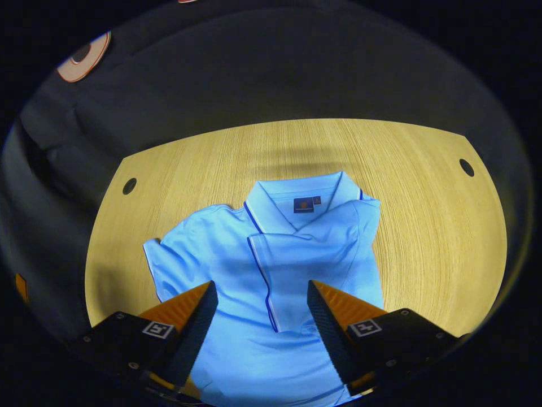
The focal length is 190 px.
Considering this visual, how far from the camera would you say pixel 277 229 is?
0.802 ft

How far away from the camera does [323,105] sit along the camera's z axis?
31.3 cm

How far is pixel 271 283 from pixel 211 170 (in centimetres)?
25.1

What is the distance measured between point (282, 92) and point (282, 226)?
274 mm

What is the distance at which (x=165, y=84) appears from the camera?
0.22 meters

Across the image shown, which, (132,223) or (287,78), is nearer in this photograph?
(287,78)

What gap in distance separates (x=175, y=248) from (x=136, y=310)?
17.8 cm

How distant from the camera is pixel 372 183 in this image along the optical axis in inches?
10.32

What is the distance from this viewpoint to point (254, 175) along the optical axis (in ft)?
1.01

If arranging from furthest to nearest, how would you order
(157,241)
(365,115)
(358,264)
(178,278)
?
(365,115) → (157,241) → (178,278) → (358,264)

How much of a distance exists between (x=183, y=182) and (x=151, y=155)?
0.19m

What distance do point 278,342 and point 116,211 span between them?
0.47 m

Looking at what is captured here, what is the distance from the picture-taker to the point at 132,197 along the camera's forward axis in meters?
0.34

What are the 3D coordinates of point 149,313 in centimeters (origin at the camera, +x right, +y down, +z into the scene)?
(-7.4, 7.7, 7.3)

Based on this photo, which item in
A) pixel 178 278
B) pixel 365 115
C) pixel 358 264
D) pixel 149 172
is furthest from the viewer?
pixel 149 172

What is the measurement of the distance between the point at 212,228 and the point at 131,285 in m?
0.22

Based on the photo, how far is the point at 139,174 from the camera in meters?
0.37

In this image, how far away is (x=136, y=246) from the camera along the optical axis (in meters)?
0.28

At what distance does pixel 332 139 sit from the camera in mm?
321

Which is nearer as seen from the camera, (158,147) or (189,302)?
(189,302)

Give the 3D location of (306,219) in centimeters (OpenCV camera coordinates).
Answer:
(4.9, 2.5, 24.7)

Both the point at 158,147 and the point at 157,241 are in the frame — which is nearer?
the point at 157,241

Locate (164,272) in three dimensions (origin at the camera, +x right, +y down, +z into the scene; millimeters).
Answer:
(-171, 128, 237)
